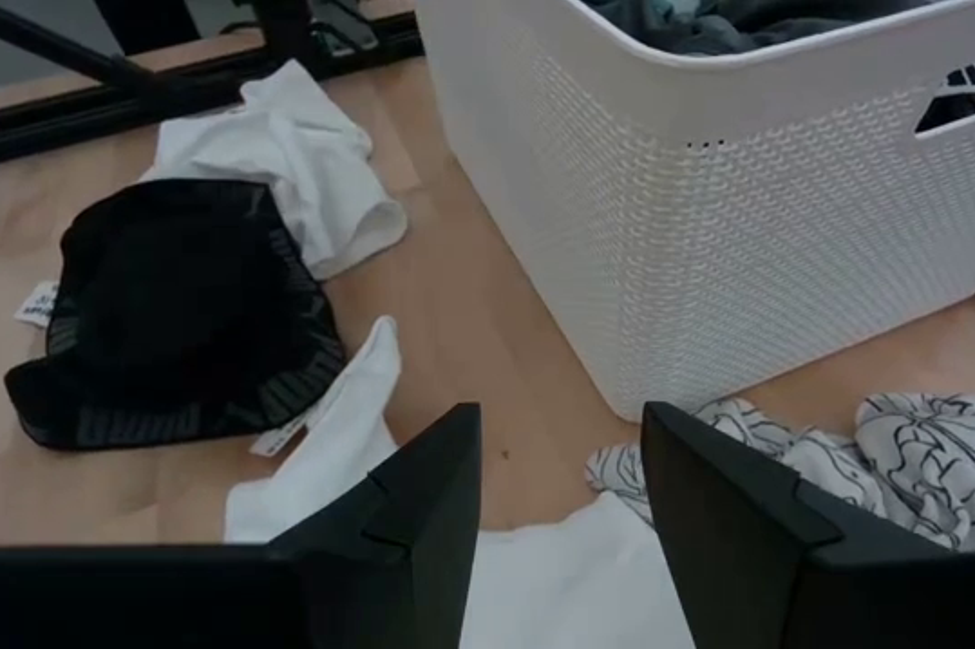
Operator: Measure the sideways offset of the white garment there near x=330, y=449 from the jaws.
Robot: About 9.9 centimetres left, I think.
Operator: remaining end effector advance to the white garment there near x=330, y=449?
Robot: 15.2 centimetres along the approach axis.
